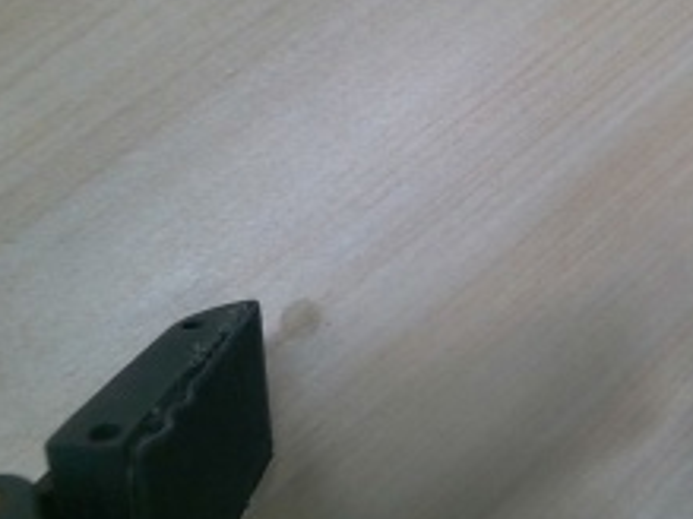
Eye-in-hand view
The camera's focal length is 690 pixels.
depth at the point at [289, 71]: 12 centimeters
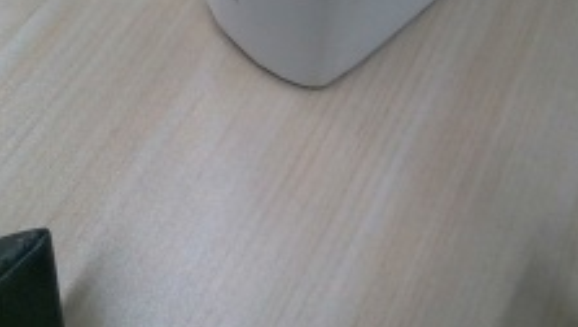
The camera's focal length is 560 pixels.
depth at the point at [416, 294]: 10 centimeters
